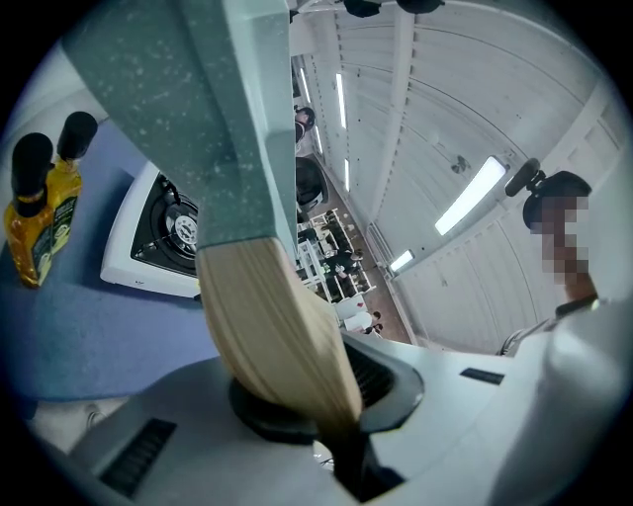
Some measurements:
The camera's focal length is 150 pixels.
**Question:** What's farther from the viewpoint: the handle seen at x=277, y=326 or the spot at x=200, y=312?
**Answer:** The spot at x=200, y=312

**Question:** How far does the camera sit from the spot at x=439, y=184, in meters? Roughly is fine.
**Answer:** ~1.66 m

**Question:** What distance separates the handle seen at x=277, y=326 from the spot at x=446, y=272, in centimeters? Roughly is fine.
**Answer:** ~305 cm

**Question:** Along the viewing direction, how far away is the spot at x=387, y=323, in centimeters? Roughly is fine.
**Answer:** ~370 cm

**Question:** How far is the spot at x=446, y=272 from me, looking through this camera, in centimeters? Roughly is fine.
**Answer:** ~211 cm

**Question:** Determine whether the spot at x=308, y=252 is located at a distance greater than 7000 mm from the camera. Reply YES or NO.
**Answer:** NO

